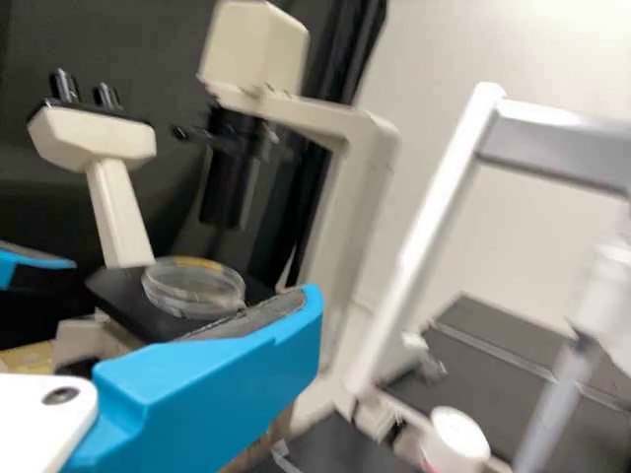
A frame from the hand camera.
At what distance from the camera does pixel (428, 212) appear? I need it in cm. 37 centimetres
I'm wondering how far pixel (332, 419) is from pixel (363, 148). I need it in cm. 20 centimetres
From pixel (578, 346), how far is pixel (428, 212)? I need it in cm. 14 centimetres
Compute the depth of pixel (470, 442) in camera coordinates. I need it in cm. 30 centimetres
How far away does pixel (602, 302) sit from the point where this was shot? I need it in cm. 28 centimetres
